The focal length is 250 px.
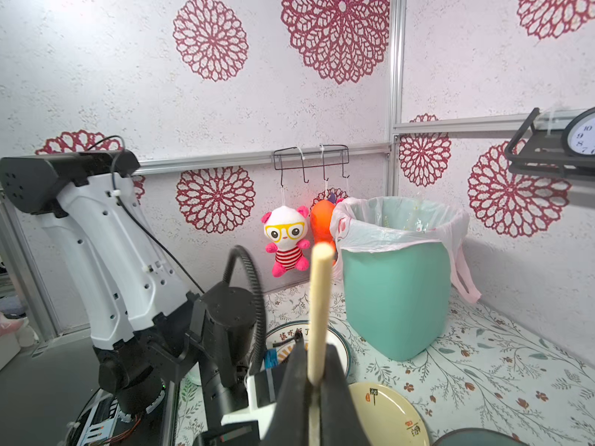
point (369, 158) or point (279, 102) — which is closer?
point (279, 102)

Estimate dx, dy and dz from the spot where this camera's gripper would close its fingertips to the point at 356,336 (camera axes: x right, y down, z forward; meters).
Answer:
(0.127, 0.190, 0.464)

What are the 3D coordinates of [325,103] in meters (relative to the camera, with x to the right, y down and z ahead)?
(0.088, -0.343, 0.754)

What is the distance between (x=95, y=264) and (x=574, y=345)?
0.88 m

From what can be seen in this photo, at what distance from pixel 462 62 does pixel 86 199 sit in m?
0.80

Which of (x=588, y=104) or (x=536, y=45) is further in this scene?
(x=536, y=45)

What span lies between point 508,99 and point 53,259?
1096mm

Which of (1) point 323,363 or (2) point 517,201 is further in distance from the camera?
(2) point 517,201

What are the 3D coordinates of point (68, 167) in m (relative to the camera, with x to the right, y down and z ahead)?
(-0.259, -0.060, 0.301)

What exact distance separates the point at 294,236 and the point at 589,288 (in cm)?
63.7

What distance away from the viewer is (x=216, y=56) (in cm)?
63.5

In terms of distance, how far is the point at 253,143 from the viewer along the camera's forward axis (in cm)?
71.3

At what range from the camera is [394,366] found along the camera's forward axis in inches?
18.82

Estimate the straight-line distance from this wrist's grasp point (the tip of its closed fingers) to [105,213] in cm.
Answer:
33.2

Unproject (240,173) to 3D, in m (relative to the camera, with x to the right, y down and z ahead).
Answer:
(-0.159, -0.134, 0.727)

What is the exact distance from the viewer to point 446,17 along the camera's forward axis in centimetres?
61.3

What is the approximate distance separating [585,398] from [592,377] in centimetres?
6.1

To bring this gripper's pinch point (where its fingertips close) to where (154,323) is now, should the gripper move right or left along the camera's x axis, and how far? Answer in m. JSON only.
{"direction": "left", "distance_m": 0.178}

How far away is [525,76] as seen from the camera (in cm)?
47.7

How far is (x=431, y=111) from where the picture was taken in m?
0.70

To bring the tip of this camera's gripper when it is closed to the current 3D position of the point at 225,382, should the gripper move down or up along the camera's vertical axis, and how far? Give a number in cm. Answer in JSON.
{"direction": "down", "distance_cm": 10.7}

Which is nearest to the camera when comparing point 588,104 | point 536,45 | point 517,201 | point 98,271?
point 98,271

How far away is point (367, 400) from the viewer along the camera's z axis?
419mm

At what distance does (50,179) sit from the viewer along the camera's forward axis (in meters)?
0.30

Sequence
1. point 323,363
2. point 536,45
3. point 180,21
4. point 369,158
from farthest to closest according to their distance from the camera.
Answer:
point 369,158 > point 180,21 > point 536,45 > point 323,363

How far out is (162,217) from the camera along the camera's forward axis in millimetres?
693

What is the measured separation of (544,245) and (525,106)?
28.0 centimetres
